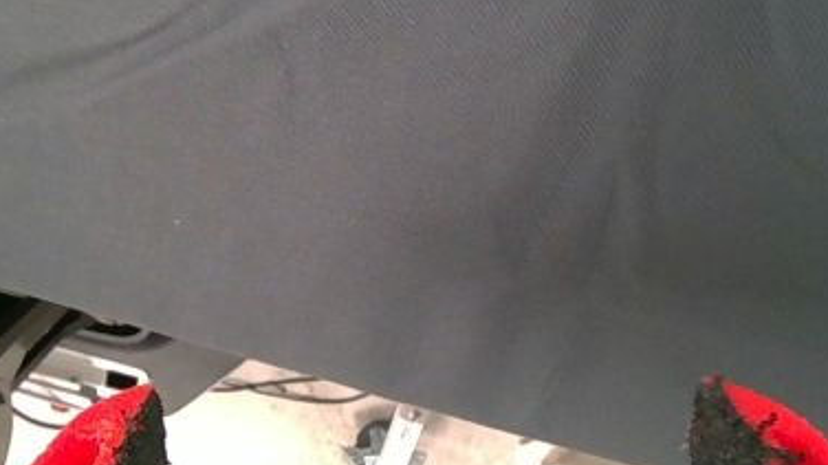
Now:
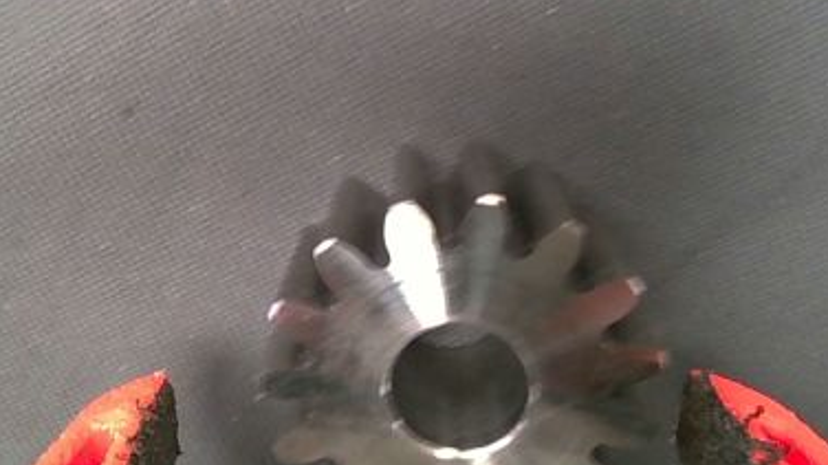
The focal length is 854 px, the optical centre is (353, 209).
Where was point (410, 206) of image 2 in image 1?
out of view
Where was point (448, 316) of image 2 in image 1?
out of view
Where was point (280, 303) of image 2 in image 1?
out of view
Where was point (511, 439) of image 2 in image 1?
out of view
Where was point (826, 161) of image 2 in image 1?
out of view
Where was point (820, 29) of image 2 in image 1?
out of view
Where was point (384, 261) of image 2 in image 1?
out of view
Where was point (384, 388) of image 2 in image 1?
out of view
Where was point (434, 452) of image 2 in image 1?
out of view
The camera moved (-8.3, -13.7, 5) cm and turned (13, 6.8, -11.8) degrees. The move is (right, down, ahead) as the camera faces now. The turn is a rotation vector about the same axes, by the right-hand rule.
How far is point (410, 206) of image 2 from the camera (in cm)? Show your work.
Match in image 1: out of view, so can't triangulate
Depth ~ 8.4 cm
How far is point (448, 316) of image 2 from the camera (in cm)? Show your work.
Match in image 1: out of view, so can't triangulate
Depth ~ 8.5 cm
